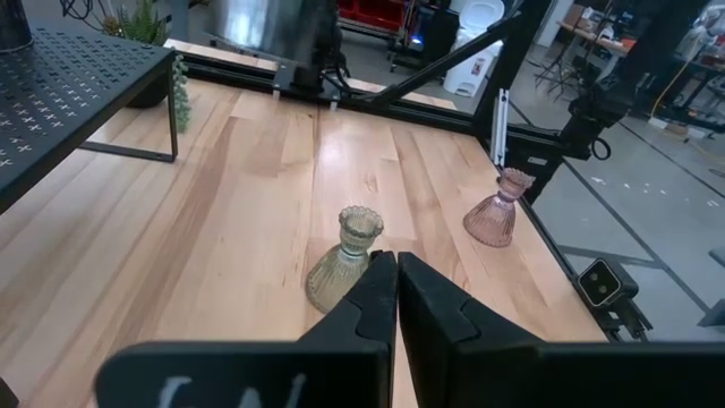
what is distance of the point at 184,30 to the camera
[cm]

214.0 cm

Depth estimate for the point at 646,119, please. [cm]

480.6 cm

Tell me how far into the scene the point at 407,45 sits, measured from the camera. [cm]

372.2 cm

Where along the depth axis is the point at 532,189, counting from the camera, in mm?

856 mm

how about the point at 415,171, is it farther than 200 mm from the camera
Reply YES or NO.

YES

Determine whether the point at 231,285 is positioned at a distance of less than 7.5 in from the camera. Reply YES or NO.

NO

